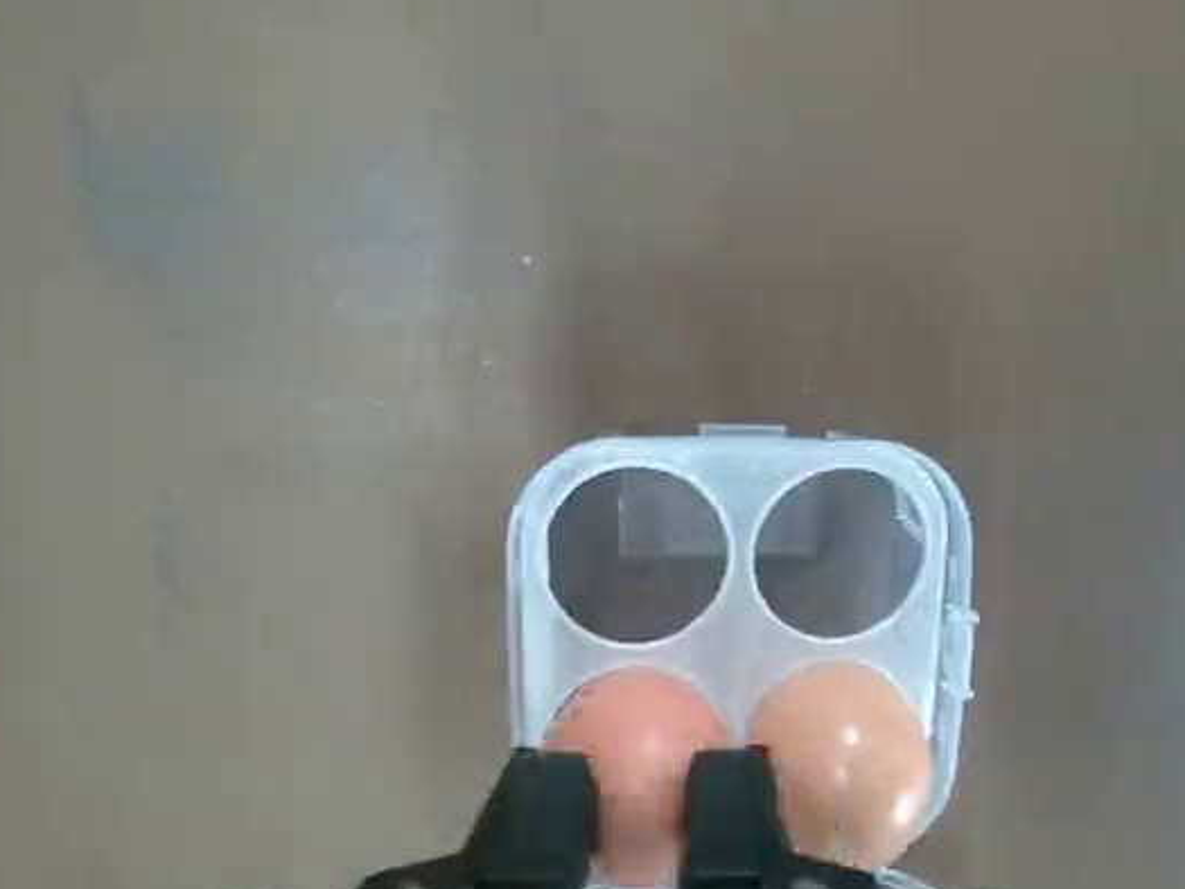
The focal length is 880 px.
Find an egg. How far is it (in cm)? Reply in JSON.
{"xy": [838, 729], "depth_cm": 18.8}
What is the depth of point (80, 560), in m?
0.210
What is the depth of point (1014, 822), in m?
0.251
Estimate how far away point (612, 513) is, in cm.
22.1
